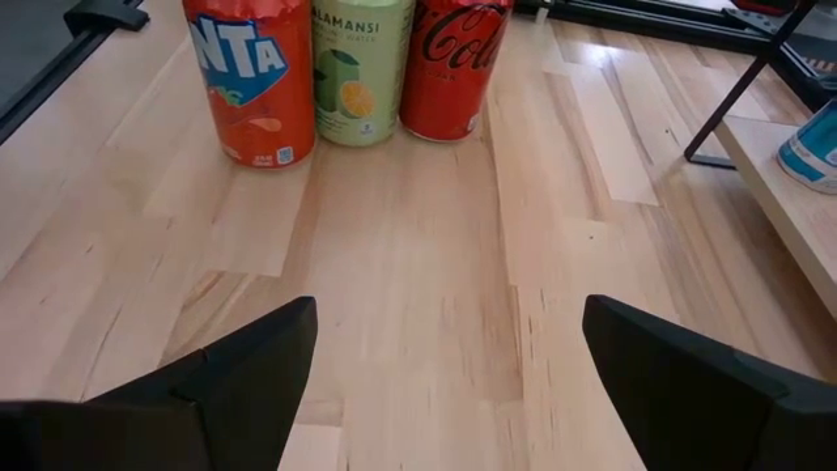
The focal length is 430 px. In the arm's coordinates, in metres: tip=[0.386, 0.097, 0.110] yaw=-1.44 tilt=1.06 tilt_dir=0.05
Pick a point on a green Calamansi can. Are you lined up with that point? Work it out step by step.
Green Calamansi can: pixel (360, 68)
Going straight down, the gripper lands at: (399, 441)
Gap right in the picture ≈ -0.039 m
Gap up in the picture ≈ 0.198 m
Picture right, in the arm's axes = (cos(yaw), sin(yaw)) = (cos(-1.44), sin(-1.44)) = (0.130, -0.991)
Picture up, in the arm's axes = (-sin(yaw), cos(yaw)) = (0.991, 0.130)
Move = gap right × picture right + gap up × picture up = -0.039 × (0.130, -0.991) + 0.198 × (0.991, 0.130) = (0.191, 0.064) m
Goal = tip + move = (0.386, 0.097) + (0.191, 0.064) = (0.577, 0.161) m
Length of the move = √(0.191² + 0.064²) = 0.201 m
Lined up (within 0.02 m)? 0.201 ≥ 0.02, so no
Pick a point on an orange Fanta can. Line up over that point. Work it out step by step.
Orange Fanta can: pixel (251, 76)
Going straight down, the gripper lands at: (399, 441)
Gap right in the picture ≈ -0.096 m
Gap up in the picture ≈ 0.162 m
Picture right, in the arm's axes = (cos(yaw), sin(yaw)) = (cos(-1.44), sin(-1.44)) = (0.130, -0.991)
Picture up, in the arm's axes = (-sin(yaw), cos(yaw)) = (0.991, 0.130)
Move = gap right × picture right + gap up × picture up = -0.096 × (0.130, -0.991) + 0.162 × (0.991, 0.130) = (0.148, 0.116) m
Goal = tip + move = (0.386, 0.097) + (0.148, 0.116) = (0.534, 0.213) m
Length of the move = √(0.148² + 0.116²) = 0.188 m
Lined up already (within 0.02 m)? 0.188 ≥ 0.02, so no
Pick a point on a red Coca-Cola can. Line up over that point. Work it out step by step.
Red Coca-Cola can: pixel (453, 64)
Going straight down, the gripper lands at: (399, 441)
Gap right in the picture ≈ 0.021 m
Gap up in the picture ≈ 0.216 m
Picture right, in the arm's axes = (cos(yaw), sin(yaw)) = (cos(-1.44), sin(-1.44)) = (0.130, -0.991)
Picture up, in the arm's axes = (-sin(yaw), cos(yaw)) = (0.991, 0.130)
Move = gap right × picture right + gap up × picture up = 0.021 × (0.130, -0.991) + 0.216 × (0.991, 0.130) = (0.217, 0.007) m
Goal = tip + move = (0.386, 0.097) + (0.217, 0.007) = (0.603, 0.104) m
Length of the move = √(0.217² + 0.007²) = 0.217 m
Lined up already (within 0.02 m)? 0.217 ≥ 0.02, so no
